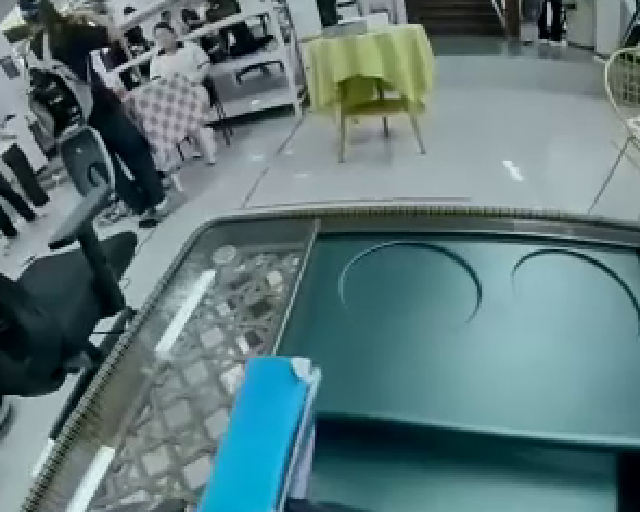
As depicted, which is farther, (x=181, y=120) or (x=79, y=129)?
(x=181, y=120)

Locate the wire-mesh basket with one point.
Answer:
(174,385)

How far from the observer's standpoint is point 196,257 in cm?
39.4

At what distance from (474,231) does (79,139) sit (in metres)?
2.104

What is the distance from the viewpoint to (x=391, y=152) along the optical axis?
2185 millimetres

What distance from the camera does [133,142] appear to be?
1.858 m

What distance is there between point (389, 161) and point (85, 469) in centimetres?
213.8

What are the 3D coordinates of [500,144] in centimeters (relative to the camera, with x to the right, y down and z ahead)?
(116.6, -74.4, 211.7)

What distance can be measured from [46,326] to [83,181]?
1.612 metres

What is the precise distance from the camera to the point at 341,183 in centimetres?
196.7

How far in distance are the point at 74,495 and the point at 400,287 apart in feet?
1.145

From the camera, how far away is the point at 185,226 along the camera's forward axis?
1.931m

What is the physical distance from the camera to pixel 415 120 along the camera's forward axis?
6.414 feet

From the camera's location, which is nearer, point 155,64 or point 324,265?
point 324,265

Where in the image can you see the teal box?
(497, 352)

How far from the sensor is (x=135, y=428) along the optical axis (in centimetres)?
22.3

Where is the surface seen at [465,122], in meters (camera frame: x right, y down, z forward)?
(1.087, -1.003, 2.459)

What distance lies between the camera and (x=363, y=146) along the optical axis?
2.335 meters

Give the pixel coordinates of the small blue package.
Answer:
(244,500)

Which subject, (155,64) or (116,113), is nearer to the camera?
(116,113)
